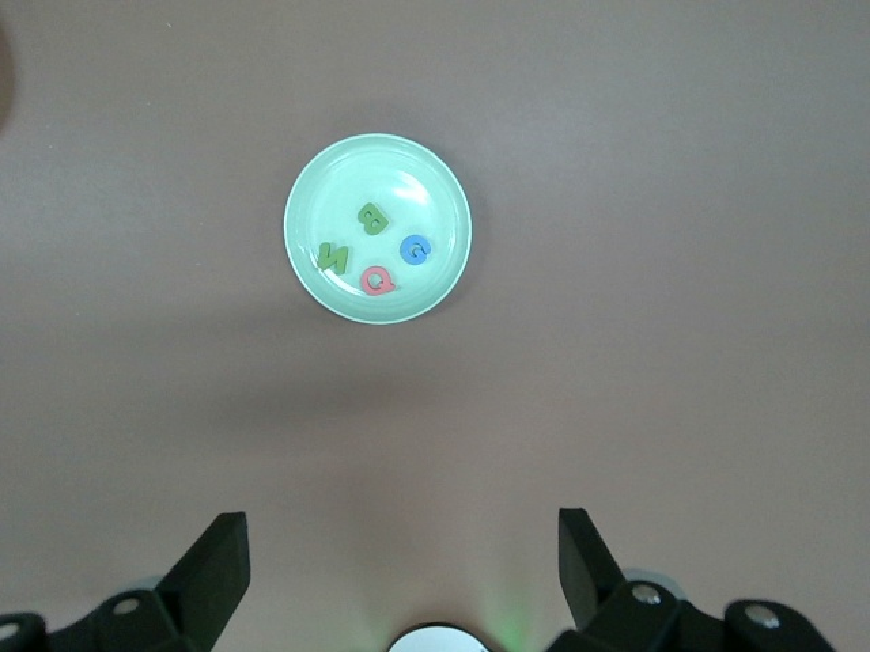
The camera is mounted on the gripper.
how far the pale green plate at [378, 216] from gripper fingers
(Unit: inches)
17.6 inches
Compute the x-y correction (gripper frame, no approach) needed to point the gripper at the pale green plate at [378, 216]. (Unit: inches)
2.0 inches to the left and 5.2 inches up
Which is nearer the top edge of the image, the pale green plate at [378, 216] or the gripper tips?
the pale green plate at [378, 216]
